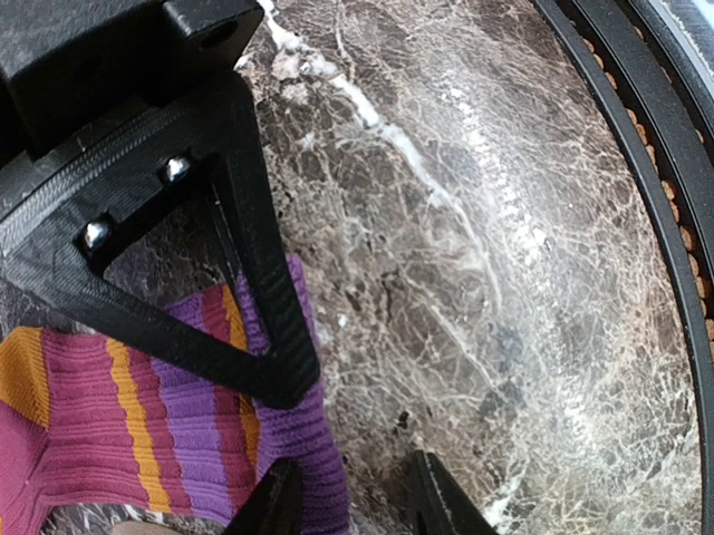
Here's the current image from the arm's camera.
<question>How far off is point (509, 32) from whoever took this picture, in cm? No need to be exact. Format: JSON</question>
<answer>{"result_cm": 11}</answer>
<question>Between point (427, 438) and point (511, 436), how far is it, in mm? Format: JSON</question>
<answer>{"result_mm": 25}</answer>
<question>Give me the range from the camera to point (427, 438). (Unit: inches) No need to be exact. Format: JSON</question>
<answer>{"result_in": 4}</answer>
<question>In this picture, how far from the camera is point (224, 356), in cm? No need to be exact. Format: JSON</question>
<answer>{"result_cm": 8}</answer>
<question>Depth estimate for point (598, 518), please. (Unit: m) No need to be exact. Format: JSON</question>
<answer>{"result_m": 0.09}</answer>
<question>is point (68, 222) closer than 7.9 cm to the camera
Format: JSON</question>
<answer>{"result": true}</answer>
